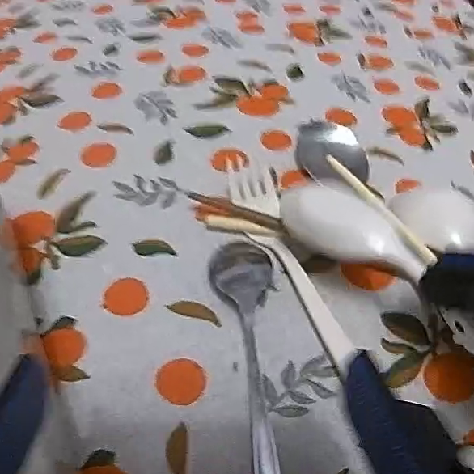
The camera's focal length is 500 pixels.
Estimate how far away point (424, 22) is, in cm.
42.3
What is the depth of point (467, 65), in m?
0.370
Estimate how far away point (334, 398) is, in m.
0.192
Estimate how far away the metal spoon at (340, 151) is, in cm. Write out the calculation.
Physical size ≈ 4.0 cm
Opposite edges: (295, 150), (365, 152)
Size in pixels = √((365 − 295)² + (152 − 150)²) = 70 px
Depth = focal length × physical size / size in pixels = 500 × 4.0 / 70 = 28.6 cm
